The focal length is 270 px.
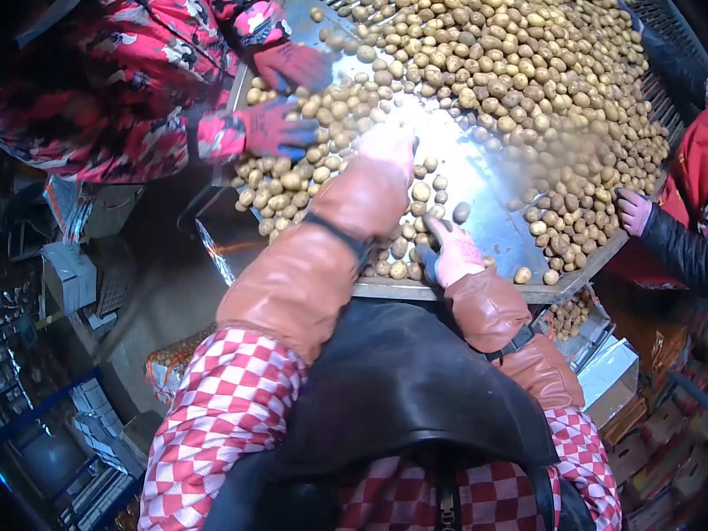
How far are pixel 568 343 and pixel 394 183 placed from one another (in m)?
0.860

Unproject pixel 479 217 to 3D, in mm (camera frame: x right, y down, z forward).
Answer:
(246, -94, 492)

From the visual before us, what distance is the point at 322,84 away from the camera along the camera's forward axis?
0.451 m

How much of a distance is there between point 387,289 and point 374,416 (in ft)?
1.056

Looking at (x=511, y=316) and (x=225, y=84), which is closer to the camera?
(x=511, y=316)

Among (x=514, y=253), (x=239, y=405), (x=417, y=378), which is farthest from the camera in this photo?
(x=514, y=253)

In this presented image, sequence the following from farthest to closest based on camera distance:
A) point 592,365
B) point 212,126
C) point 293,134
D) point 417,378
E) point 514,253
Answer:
point 592,365
point 514,253
point 293,134
point 212,126
point 417,378

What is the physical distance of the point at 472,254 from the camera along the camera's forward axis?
0.403 meters

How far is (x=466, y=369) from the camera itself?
22.0cm

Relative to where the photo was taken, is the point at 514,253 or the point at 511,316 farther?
the point at 514,253

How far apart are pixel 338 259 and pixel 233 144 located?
0.990 feet

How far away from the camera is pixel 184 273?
138.9cm

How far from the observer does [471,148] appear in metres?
0.459

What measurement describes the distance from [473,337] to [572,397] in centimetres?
17.6

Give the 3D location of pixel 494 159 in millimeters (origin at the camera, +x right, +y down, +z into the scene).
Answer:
(271, -207, 448)

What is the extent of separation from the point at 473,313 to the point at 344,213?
0.217 meters

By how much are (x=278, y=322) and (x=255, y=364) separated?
5.3 cm

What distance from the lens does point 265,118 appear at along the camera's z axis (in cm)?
41.9

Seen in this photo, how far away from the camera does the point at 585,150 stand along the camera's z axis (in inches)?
13.97

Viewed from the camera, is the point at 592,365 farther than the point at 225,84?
Yes

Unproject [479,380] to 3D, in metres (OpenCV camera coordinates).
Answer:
(0.110, 0.102, 0.206)

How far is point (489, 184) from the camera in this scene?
469 mm

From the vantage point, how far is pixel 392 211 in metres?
0.335
